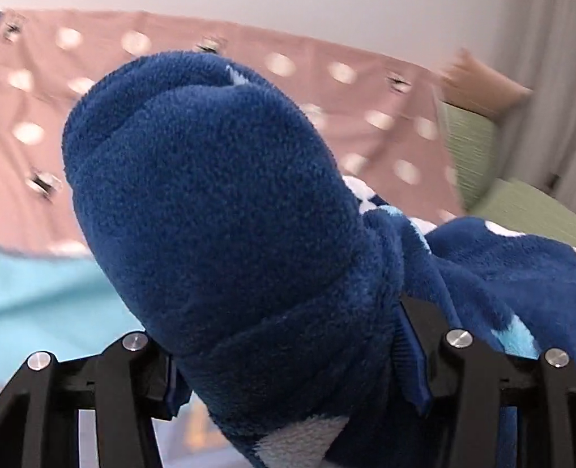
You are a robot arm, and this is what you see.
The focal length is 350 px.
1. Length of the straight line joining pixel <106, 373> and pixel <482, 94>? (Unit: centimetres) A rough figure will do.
About 139cm
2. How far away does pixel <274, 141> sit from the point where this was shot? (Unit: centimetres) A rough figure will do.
About 7cm
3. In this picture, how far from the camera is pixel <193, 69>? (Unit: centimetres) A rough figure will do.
About 7cm
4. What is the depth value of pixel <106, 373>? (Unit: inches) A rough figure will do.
About 3in
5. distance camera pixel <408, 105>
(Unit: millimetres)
About 1019mm
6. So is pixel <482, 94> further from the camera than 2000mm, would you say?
No
